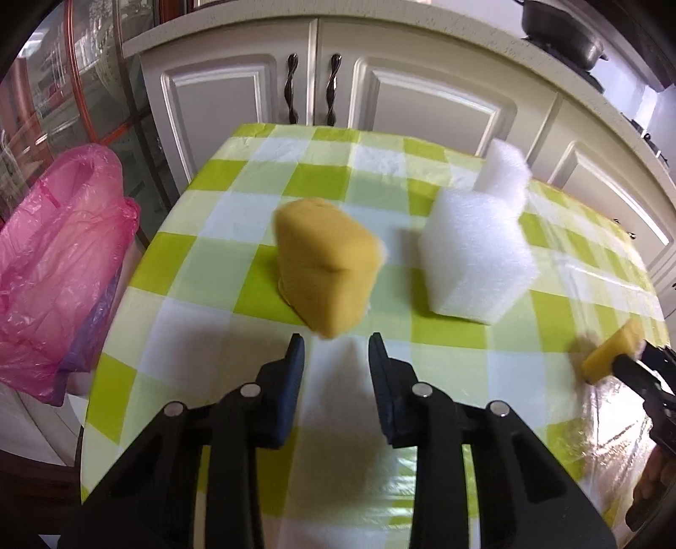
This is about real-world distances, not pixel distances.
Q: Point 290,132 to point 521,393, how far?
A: 35.7cm
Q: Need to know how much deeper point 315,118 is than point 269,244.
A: 18.9cm
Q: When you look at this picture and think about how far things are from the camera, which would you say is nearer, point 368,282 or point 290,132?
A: Point 368,282
